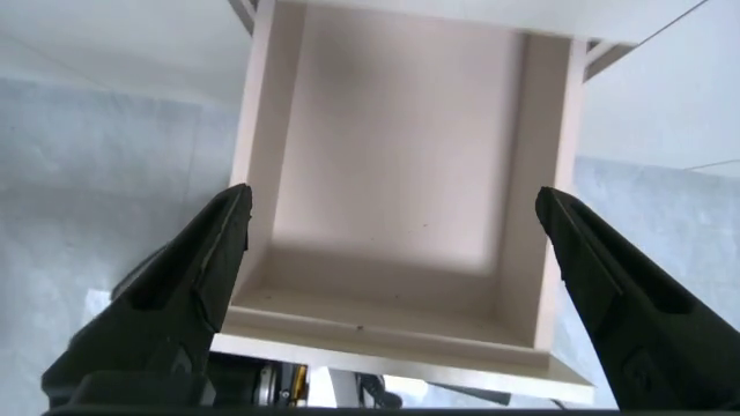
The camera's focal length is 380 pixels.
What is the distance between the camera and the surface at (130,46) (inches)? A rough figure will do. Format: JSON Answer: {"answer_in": 20}
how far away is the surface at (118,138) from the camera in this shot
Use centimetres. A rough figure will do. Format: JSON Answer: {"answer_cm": 92}
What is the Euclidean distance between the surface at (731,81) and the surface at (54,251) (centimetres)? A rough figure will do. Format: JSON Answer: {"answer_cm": 131}
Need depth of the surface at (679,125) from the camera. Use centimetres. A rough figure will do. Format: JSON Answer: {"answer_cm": 53}
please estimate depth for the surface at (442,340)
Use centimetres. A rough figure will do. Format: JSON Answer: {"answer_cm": 38}
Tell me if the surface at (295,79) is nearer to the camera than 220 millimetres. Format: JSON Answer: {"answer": false}
